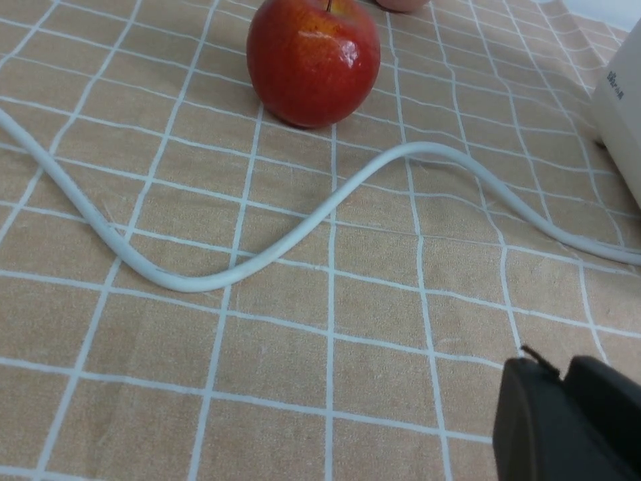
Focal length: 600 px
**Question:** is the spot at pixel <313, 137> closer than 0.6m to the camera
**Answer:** Yep

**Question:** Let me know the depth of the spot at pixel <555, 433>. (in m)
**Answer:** That's 0.090m.

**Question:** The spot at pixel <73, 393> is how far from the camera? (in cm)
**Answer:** Approximately 18.9cm.

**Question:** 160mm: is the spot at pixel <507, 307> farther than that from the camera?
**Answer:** Yep

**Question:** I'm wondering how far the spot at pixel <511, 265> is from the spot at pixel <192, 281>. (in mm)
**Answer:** 171mm or so.

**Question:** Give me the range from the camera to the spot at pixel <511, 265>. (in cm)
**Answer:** About 31.7cm from the camera.

